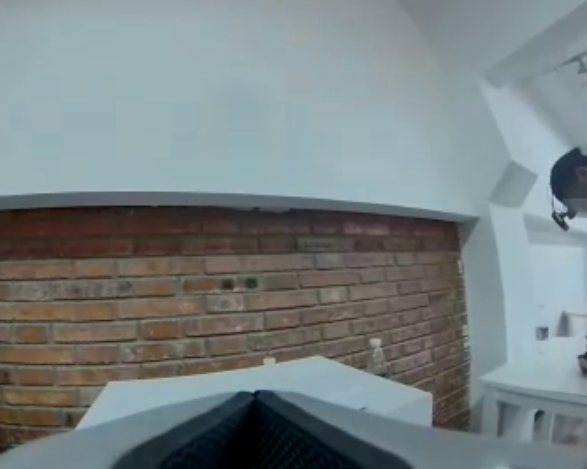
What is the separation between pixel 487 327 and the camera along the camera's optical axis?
1.110 m

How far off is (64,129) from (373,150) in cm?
95.9

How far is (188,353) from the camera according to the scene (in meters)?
0.629

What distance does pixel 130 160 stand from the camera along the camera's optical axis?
576 millimetres

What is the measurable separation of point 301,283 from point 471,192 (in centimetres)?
100.2

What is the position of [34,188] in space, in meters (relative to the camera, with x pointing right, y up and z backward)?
(-0.598, 0.130, -0.453)

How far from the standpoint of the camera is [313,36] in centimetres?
100.3

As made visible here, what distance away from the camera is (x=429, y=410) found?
292mm

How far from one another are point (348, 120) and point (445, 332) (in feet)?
3.240

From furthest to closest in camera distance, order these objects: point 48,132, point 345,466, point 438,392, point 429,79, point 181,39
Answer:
point 429,79
point 438,392
point 181,39
point 48,132
point 345,466

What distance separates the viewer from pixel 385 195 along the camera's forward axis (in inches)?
36.12

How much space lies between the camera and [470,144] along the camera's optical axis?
1.245 m

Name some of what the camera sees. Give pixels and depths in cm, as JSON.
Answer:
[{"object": "brick wall", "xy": [136, 295], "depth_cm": 61.0}]

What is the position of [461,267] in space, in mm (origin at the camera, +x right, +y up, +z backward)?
(854, -149, -1256)

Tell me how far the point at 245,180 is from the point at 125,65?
0.505 metres

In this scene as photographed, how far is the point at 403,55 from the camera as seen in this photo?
1285mm

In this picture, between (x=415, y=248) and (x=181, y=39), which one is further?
(x=415, y=248)

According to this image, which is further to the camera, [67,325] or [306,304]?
[306,304]
